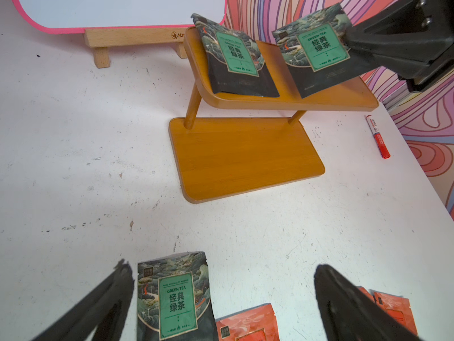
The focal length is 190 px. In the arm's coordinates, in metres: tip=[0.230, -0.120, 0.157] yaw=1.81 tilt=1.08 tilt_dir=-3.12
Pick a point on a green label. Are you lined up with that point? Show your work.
Green label: at (325, 51)
Where the gripper would land if lowered vertically: (174, 288)
Gap right in the image ≈ 0.100 m
Gap up in the image ≈ 0.193 m
Image right, in the arm's axes = (cos(yaw), sin(yaw)) = (cos(1.81), sin(1.81)) = (-0.237, 0.972)
Image up, in the arm's axes = (-sin(yaw), cos(yaw)) = (-0.972, -0.237)
Move = gap right × image right + gap up × image up = 0.100 × (-0.237, 0.972) + 0.193 × (-0.972, -0.237) = (-0.211, 0.051) m
New position = tip + move = (0.230, -0.120) + (-0.211, 0.051) = (0.019, -0.069) m
Length of the move = √((-0.211)² + 0.051²) = 0.217 m
Lined up (within 0.02 m)? 0.217 ≥ 0.02, so no
